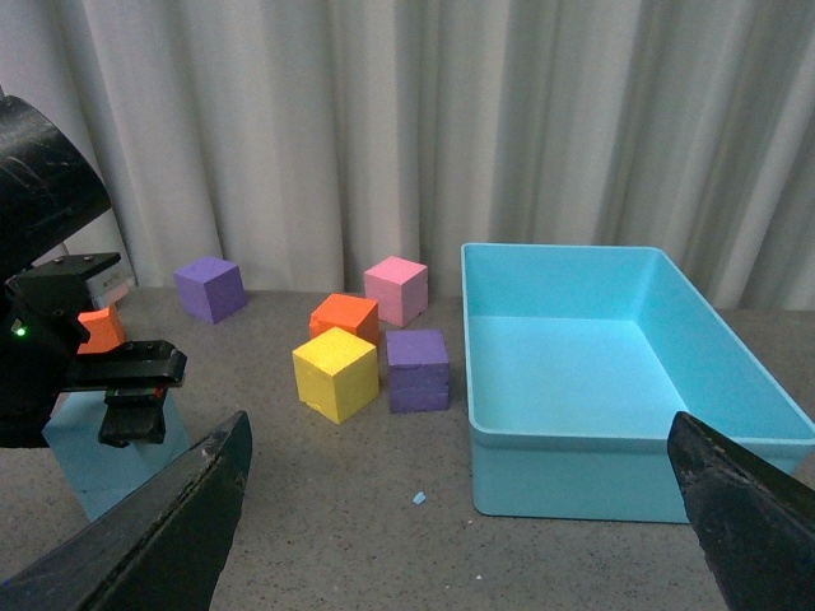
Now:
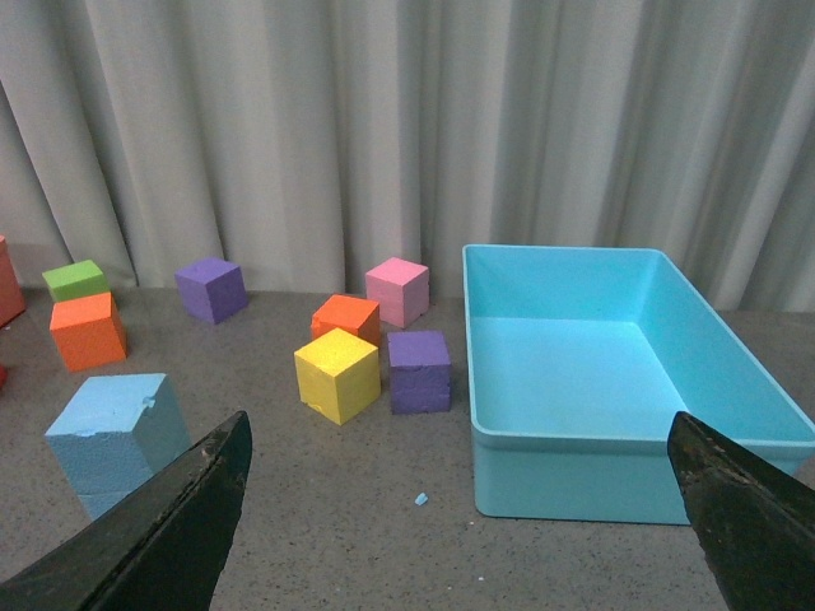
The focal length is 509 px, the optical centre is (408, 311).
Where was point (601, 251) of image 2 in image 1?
[600, 249]
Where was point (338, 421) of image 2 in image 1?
[336, 420]
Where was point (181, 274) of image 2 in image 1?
[180, 273]
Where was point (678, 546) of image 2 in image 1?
[676, 545]
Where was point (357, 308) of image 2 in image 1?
[355, 307]
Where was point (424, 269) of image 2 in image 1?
[423, 267]
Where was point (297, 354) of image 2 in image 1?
[295, 353]
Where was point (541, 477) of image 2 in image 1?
[539, 476]
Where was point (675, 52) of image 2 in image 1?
[674, 50]
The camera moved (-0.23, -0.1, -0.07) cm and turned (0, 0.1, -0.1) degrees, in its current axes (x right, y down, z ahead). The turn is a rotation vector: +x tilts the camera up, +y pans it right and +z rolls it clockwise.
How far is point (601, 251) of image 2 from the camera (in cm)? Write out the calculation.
Same point in image 1: (600, 249)
Lens distortion: small
With the camera's turn undone = (600, 249) rotated by (0, -0.1, 0.1) degrees = (599, 249)
Shift in x = 599 − 601 = -2 px, too small to triangulate
Depth by eye ≈ 61.8 cm
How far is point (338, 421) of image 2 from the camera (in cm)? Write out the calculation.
Same point in image 1: (336, 420)
Lens distortion: small
With the camera's turn undone = (336, 420) rotated by (0, -0.1, 0.1) degrees = (335, 420)
Shift in x = 335 − 338 = -3 px, too small to triangulate
Depth by eye ≈ 49.0 cm
